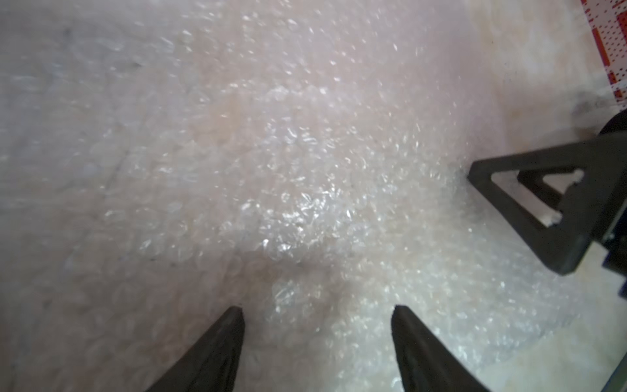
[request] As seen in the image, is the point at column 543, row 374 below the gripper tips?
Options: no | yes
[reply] yes
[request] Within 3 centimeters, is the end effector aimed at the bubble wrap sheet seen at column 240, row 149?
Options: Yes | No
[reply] No
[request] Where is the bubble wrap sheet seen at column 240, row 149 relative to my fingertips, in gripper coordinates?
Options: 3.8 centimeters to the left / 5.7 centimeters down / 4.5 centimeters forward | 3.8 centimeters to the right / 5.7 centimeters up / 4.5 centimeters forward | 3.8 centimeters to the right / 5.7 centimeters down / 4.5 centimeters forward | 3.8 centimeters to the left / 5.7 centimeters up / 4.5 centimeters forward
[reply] 3.8 centimeters to the left / 5.7 centimeters up / 4.5 centimeters forward
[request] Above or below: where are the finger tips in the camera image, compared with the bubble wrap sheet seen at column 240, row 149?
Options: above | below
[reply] below
